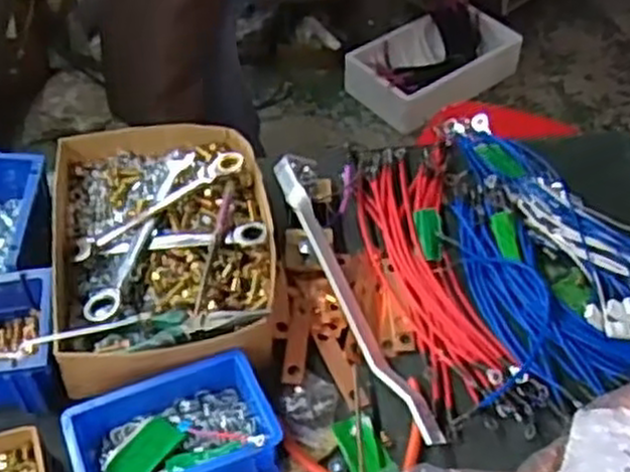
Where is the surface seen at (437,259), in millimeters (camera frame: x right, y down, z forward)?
(119, 23, 771)

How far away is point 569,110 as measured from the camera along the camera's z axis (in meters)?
2.235

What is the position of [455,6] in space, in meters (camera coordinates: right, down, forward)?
(0.401, -0.658, 2.281)

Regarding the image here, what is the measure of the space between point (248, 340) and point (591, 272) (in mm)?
332

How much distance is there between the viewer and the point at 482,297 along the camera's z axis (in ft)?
2.433

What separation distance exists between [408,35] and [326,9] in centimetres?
24.3

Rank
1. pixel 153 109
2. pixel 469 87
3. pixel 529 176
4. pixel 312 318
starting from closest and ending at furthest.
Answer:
pixel 312 318
pixel 529 176
pixel 153 109
pixel 469 87

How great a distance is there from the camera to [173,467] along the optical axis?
23.83 inches

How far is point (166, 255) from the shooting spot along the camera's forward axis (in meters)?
0.729

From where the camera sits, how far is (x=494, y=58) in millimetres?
2231

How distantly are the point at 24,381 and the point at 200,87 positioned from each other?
0.753 m

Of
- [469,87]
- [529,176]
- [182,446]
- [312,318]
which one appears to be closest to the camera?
[182,446]

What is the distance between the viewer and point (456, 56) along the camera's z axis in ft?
7.493

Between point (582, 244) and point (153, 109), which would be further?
point (153, 109)

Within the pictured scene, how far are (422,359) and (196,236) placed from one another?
0.238m

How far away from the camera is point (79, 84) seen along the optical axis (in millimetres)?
2133

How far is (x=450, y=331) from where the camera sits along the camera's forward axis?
71.3 cm

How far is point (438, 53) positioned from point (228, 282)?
1739 millimetres

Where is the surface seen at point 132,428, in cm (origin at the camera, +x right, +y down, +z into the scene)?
(-14.5, 15.3, 63.1)

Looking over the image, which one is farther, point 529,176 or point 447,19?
point 447,19

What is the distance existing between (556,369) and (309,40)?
1654 mm

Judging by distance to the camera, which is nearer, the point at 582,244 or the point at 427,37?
the point at 582,244

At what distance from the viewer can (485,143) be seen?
0.881 meters
